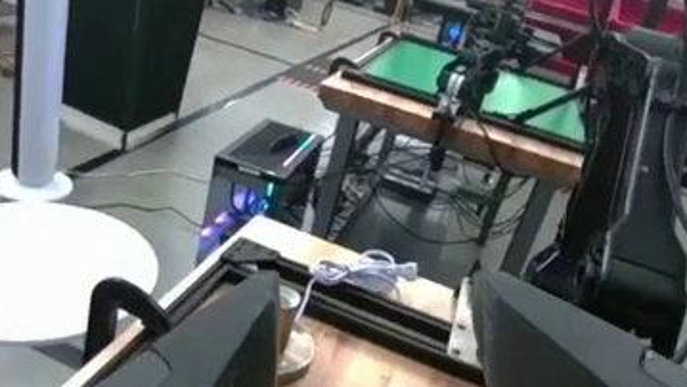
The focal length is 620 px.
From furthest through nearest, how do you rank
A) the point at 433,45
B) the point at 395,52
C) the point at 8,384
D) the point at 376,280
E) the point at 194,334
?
the point at 433,45
the point at 395,52
the point at 8,384
the point at 376,280
the point at 194,334

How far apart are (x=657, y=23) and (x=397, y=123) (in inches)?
27.80

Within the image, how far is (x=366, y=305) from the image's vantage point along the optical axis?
775 millimetres

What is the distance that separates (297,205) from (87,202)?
3.561ft

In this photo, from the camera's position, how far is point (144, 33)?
298.7 cm

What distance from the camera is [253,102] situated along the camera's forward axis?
4.244 metres

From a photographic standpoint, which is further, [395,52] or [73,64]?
[73,64]

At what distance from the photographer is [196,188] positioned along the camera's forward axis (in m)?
2.962

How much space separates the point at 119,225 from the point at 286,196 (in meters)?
0.839

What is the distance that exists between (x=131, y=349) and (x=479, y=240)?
7.978 feet

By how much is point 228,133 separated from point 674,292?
3355mm

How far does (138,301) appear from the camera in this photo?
632 millimetres

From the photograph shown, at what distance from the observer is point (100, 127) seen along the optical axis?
10.552 ft

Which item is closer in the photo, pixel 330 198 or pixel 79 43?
pixel 330 198

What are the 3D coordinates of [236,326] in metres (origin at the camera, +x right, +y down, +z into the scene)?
(-0.014, 0.017, 0.080)

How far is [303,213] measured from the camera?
213.9 centimetres

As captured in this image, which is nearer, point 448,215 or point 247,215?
point 247,215

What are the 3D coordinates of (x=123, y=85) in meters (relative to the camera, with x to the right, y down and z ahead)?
(-1.105, -0.542, 3.075)

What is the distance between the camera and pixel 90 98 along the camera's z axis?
317.7 centimetres

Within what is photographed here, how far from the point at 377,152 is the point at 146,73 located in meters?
1.246

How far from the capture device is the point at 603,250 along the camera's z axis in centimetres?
48.6

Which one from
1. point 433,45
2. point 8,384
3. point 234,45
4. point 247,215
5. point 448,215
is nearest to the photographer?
point 8,384

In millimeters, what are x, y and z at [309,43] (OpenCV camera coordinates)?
(-330, -1417, 5841)
